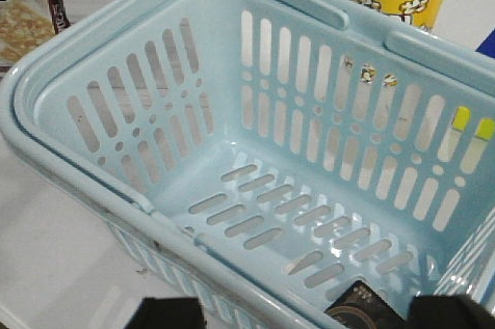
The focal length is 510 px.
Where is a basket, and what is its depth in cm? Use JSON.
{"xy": [280, 145], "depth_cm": 50.0}
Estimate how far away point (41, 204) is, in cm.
48.4
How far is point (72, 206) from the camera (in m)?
0.48
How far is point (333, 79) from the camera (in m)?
0.40
